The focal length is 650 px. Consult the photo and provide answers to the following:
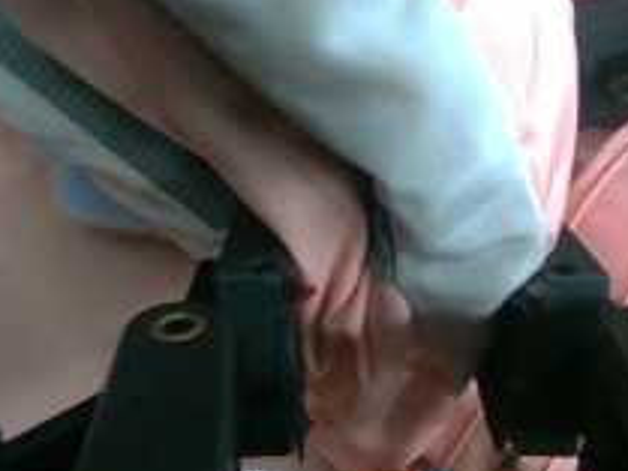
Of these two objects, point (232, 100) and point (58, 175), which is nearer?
point (232, 100)

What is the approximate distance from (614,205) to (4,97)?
93 millimetres

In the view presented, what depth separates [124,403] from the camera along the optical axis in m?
0.06

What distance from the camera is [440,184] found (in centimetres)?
6.9

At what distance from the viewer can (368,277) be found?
85 millimetres

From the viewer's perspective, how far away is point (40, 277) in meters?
0.15

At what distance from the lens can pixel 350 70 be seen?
6.1 cm

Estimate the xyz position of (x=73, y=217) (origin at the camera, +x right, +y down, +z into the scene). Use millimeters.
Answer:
(-58, -5, 159)

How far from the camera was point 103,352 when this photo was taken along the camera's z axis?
0.16m

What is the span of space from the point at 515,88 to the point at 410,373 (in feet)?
0.13

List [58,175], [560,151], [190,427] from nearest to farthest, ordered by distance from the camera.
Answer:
[190,427] → [560,151] → [58,175]

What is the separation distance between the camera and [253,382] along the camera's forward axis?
0.265 feet

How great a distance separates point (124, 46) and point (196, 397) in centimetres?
4.1

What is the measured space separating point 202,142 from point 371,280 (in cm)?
2.8

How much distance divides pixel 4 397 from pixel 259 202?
100 millimetres

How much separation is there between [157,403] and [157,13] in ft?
0.14

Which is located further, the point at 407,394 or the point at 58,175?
the point at 58,175

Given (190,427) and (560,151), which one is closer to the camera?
(190,427)

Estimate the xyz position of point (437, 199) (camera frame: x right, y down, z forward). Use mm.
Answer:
(13, -4, 70)

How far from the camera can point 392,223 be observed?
0.08 m

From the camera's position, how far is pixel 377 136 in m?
0.07

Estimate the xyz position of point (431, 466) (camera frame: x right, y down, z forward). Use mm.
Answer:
(17, 34, 98)

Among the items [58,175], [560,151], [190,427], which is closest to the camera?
[190,427]
